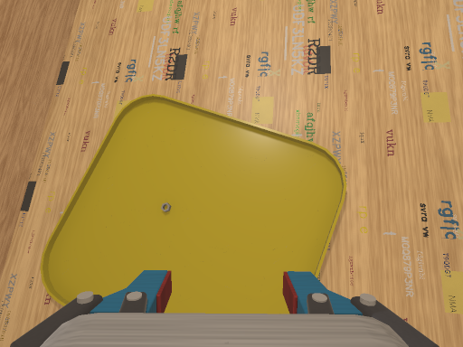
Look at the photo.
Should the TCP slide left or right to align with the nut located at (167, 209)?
From what I can see, left.
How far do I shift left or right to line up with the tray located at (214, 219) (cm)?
From here, 1.6 centimetres left.
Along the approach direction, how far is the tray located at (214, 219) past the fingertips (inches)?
8.2 inches along the approach axis.
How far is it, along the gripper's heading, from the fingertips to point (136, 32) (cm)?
34.4 centimetres ahead.
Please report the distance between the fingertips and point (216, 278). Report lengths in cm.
approx 20.4 centimetres
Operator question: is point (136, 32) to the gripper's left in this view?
yes
